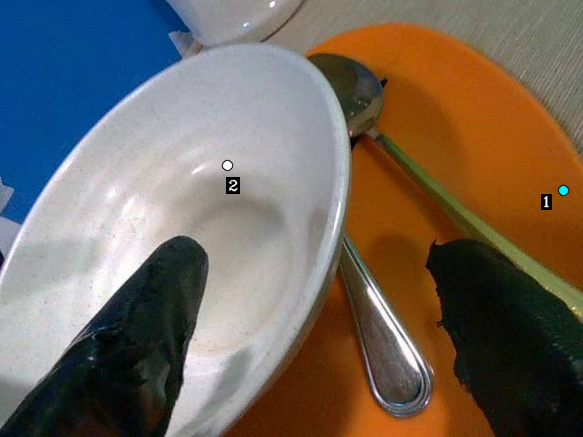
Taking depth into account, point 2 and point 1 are 13.6 centimeters apart.
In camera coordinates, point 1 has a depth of 11.7 centimeters.
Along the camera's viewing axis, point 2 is 18.2 centimeters out.
